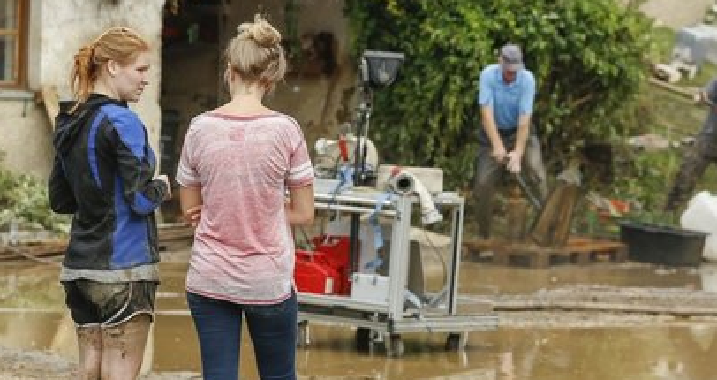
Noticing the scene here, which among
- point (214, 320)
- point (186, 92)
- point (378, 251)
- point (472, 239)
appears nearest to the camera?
point (214, 320)

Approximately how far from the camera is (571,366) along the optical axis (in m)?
12.2

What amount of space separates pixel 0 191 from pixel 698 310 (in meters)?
5.63

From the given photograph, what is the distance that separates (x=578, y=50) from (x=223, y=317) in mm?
11898

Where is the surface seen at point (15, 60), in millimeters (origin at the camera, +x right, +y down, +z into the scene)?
(-2891, -1086, 17911)

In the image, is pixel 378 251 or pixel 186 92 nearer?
pixel 378 251

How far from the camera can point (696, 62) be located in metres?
24.0

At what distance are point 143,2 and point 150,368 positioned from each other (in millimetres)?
7259

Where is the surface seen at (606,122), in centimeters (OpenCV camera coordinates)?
(232, -63, 1976)

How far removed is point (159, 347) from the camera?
12221mm

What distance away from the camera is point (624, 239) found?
18135mm

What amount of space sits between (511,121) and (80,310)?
408 inches

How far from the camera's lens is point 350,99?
67.2ft

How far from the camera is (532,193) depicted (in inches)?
717

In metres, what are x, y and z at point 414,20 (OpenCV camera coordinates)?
(0.51, -1.56, 19.50)

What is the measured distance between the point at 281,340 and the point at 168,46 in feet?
46.1

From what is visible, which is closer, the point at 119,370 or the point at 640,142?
the point at 119,370

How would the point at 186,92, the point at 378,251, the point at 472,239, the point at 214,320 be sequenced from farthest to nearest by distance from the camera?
1. the point at 186,92
2. the point at 472,239
3. the point at 378,251
4. the point at 214,320

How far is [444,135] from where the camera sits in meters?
19.0

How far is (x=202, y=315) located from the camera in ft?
24.6

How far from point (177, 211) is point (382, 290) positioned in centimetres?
735

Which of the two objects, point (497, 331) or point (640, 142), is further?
point (640, 142)

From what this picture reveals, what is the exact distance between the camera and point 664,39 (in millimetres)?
24455
